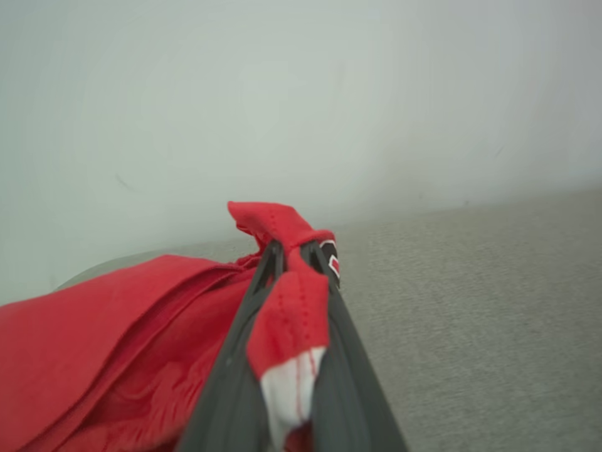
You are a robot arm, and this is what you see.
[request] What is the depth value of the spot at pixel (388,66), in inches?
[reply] 14.8 inches.
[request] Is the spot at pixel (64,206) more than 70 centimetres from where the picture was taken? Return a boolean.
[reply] False
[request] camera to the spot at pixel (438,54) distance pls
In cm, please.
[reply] The camera is 38.0 centimetres from the spot at pixel (438,54).
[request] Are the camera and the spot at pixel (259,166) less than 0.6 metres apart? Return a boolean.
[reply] True
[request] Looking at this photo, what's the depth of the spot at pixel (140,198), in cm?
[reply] Its depth is about 38.9 centimetres.
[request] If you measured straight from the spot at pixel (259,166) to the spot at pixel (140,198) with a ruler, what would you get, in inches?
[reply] Roughly 6.4 inches in a straight line.
